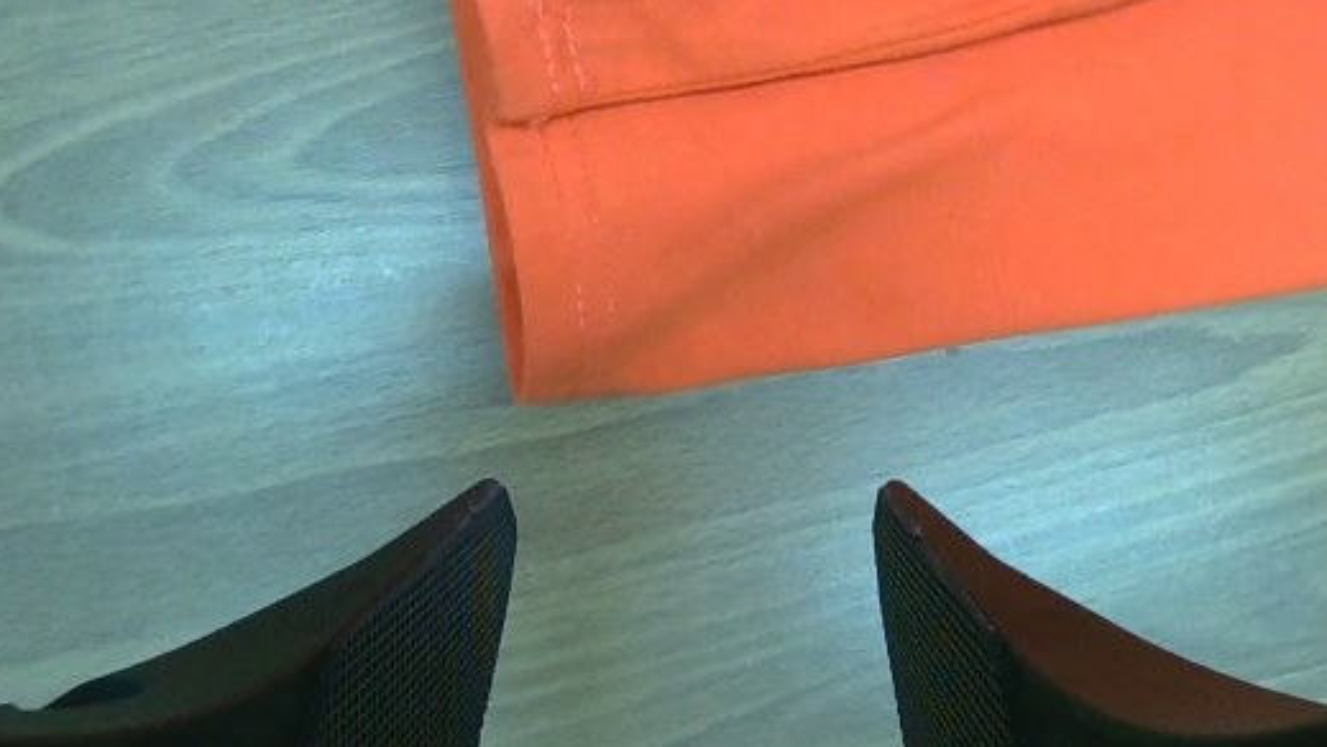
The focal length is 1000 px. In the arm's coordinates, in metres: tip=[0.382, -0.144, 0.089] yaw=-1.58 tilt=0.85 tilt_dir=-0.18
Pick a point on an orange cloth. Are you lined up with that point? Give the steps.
Orange cloth: at (868, 52)
Going straight down, the gripper lands at: (639, 451)
Error right in the image ≈ 0.047 m
Error up in the image ≈ 0.084 m
Image right, in the arm's axes = (cos(yaw), sin(yaw)) = (cos(-1.58), sin(-1.58)) = (-0.009, -1.000)
Image up, in the arm's axes = (-sin(yaw), cos(yaw)) = (1.000, -0.009)
Move = error right · image right + error up · image up = 0.047 · (-0.009, -1.000) + 0.084 · (1.000, -0.009) = (0.084, -0.048) m
Goal = tip + move = (0.382, -0.144) + (0.084, -0.048) = (0.466, -0.192) m
Length of the move = √(0.084² + (-0.048)²) = 0.097 m
Lined up (within 0.02 m)? 0.097 ≥ 0.02, so no
